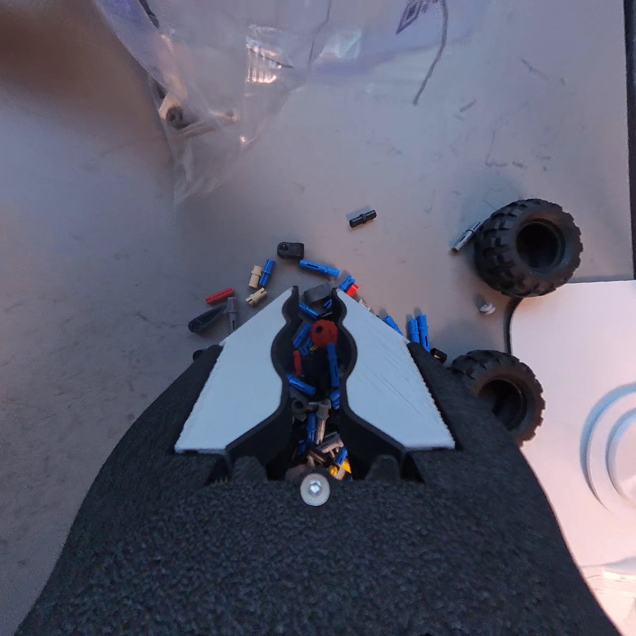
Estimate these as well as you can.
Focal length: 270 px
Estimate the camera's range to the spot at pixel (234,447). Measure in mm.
63 millimetres or so.
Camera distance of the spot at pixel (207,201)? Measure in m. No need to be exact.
That's 0.15 metres.
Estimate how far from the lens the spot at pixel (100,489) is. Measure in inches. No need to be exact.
Roughly 2 inches from the viewpoint.
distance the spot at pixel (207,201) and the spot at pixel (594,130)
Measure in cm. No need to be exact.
Just about 26 centimetres.
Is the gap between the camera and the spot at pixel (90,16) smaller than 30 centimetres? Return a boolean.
true
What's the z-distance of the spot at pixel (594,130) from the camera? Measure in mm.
Looks like 180 millimetres.
